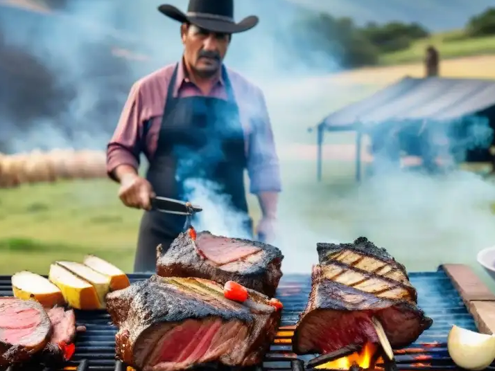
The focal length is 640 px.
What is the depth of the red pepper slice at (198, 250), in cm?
354.5
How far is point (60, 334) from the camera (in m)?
3.04
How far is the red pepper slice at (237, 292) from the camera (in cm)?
293.4
